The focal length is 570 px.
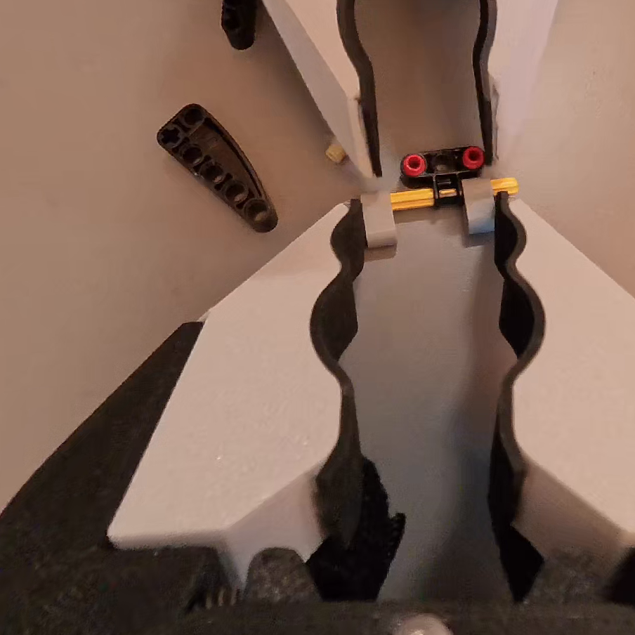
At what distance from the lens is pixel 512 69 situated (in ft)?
0.37

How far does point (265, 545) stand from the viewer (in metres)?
0.07

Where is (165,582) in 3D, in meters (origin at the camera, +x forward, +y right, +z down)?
(0.065, -0.014, 0.026)

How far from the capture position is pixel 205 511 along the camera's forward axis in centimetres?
7.1

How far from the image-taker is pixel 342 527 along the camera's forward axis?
8.0 cm

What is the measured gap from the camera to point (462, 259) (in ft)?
0.48

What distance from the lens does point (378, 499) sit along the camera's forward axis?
5.62 inches

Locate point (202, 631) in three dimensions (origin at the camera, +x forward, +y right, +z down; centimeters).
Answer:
(5.7, -0.9, 2.7)

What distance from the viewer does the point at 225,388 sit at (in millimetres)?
86

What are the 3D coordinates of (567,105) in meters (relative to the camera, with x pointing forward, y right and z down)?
(0.149, 0.074, -0.063)

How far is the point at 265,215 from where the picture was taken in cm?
15.5

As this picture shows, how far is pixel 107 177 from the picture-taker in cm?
16.8
